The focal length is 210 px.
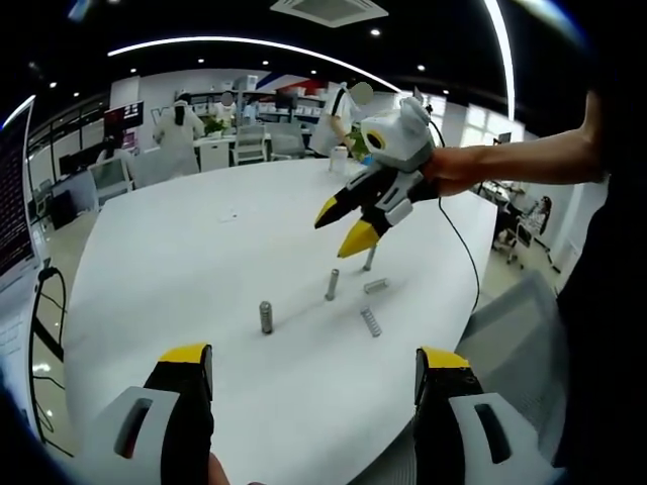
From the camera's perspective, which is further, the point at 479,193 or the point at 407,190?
the point at 479,193

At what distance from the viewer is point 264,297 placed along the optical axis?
33.3cm

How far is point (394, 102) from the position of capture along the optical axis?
16.209ft

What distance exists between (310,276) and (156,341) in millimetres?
288

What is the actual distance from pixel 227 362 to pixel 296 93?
4.533 metres

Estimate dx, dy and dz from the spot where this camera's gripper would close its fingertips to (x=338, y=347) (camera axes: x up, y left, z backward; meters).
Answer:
(-0.072, -0.023, -0.156)

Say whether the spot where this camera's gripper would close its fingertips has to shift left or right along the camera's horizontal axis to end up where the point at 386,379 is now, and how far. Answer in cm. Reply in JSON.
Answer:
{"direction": "right", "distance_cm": 8.5}

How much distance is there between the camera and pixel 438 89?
3860 millimetres

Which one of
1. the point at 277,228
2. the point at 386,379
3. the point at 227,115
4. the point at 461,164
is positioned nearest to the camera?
the point at 461,164

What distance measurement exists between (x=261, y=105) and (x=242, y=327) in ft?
20.401

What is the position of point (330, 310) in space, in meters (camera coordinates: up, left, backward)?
(-0.092, -0.018, -0.325)

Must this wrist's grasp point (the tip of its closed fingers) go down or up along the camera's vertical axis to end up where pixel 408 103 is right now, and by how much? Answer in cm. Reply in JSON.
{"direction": "up", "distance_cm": 21.4}

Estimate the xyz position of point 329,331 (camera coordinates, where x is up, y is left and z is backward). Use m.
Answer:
(-0.114, -0.015, -0.292)

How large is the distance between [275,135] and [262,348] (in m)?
2.328

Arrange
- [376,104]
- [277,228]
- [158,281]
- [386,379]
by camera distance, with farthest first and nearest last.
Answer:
[376,104] > [277,228] > [158,281] > [386,379]

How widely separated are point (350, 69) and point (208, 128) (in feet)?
15.387

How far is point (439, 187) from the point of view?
0.239 metres

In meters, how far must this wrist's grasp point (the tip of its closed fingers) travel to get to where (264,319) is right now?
0.163

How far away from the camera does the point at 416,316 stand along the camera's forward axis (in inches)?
12.87

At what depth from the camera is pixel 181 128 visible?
1.706m

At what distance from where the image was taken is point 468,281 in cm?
42.2

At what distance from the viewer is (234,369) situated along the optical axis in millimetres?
223

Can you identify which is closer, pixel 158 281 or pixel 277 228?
pixel 158 281

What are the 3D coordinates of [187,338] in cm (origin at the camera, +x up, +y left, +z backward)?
(-12.3, 18.5, -24.3)

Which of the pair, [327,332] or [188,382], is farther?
[327,332]

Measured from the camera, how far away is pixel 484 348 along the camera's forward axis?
26.8 centimetres

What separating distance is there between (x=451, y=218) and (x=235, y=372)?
897mm
